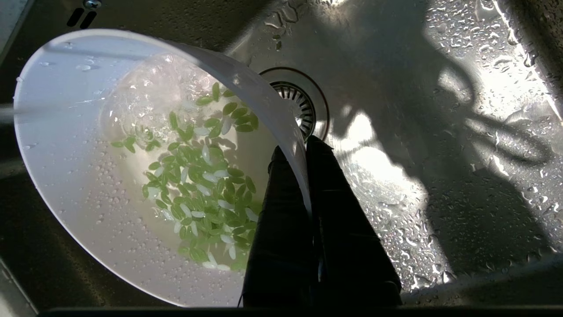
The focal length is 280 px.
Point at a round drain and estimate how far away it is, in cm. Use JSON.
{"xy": [296, 87], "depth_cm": 31.1}
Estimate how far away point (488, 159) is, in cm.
25.9
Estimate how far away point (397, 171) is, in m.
0.294
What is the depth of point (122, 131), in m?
0.169
